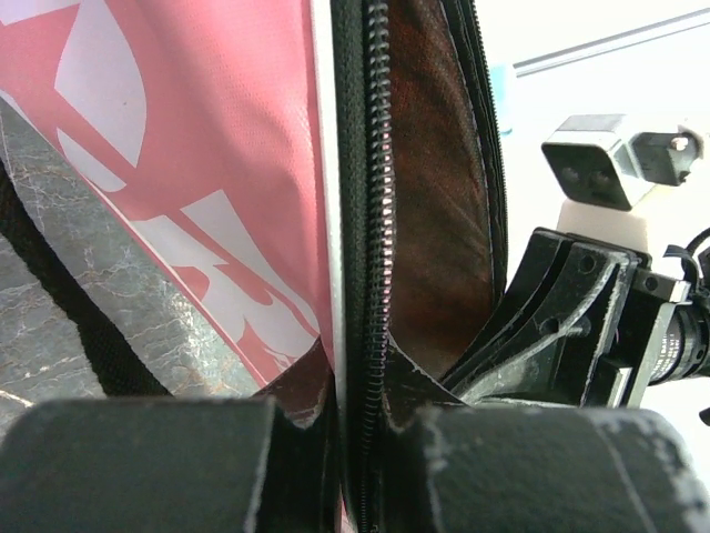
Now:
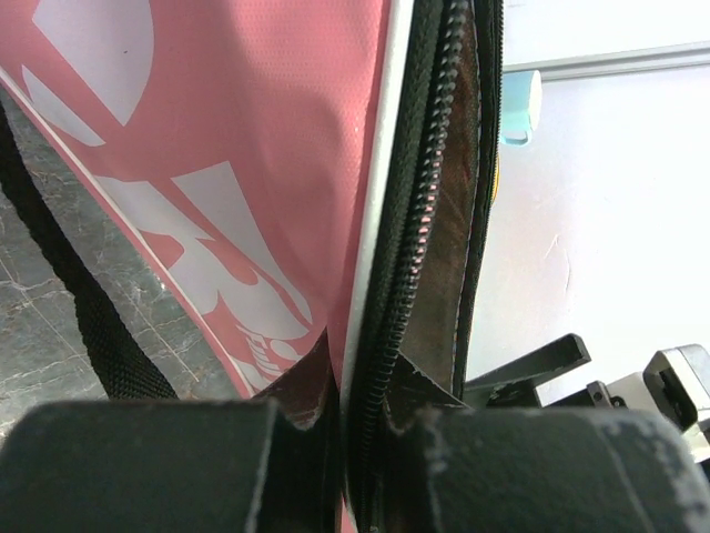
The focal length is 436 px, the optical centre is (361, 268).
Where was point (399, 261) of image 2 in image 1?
moved
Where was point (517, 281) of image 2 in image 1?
hidden
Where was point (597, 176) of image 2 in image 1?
hidden
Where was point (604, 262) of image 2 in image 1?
hidden
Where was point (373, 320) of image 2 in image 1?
moved
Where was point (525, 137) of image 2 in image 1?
[509, 127]
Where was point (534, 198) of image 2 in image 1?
[529, 187]
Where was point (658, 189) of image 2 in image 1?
hidden
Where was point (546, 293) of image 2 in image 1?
hidden
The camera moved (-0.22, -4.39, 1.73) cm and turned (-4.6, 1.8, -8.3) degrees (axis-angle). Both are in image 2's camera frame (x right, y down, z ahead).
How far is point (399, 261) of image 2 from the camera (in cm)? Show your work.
In image 1: it moved, so can't triangulate
Estimated depth ≈ 7.5 cm
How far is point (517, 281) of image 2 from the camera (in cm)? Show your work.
In image 1: hidden, so can't triangulate
Estimated depth ≈ 80.7 cm
